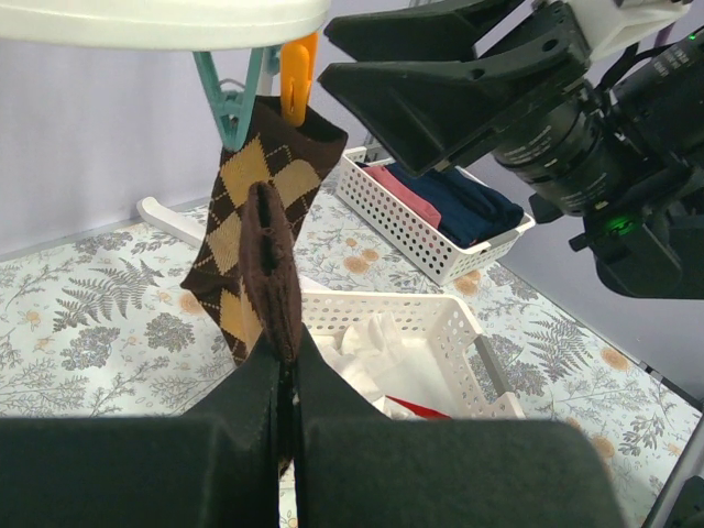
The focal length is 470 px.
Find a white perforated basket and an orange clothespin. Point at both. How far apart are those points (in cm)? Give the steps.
White perforated basket: pixel (431, 380), depth ≈ 61.0 cm
Orange clothespin: pixel (298, 52), depth ≈ 25.6 cm
Gap in the image plane ≈ 31.4 cm
Depth gap = 61.0 - 25.6 = 35.4 cm
Straight-line distance = √(gap in the image plane² + depth gap²) = √(31.4² + 35.4²) = 47.3 cm
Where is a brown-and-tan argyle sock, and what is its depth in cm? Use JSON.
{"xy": [288, 154], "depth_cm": 29.3}
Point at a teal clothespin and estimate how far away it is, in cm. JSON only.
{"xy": [230, 101], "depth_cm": 24.9}
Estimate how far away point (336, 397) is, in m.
0.09
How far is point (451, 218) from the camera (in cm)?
79.3
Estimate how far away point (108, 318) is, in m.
0.58
